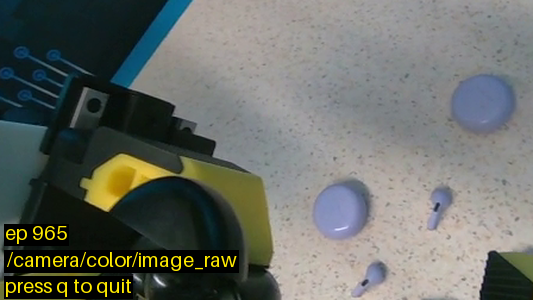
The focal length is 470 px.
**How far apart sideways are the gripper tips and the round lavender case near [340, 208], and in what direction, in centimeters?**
3.3 cm right

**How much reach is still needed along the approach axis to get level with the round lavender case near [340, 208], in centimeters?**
roughly 25.4 cm

